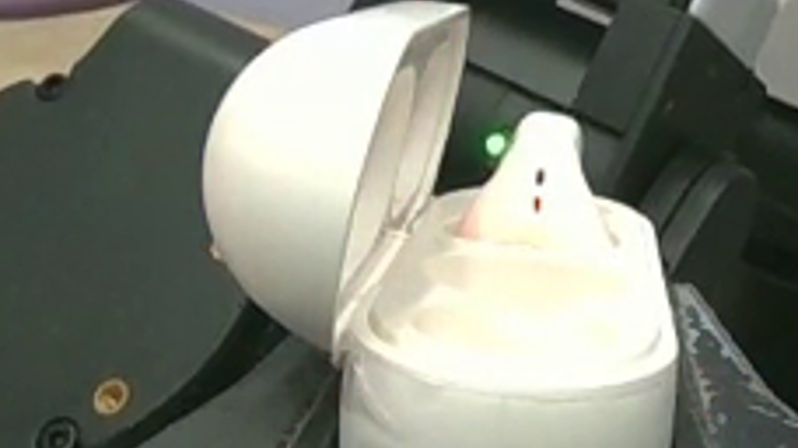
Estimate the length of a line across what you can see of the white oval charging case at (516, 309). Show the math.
Real span ~ 2.9 cm
Edge pixels: (341, 393), (657, 243)
Apparent span = sqrt((657 - 341)**2 + (393 - 243)**2) = 350 px
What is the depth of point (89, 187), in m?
0.170
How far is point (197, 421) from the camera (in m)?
0.099
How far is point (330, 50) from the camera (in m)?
0.108
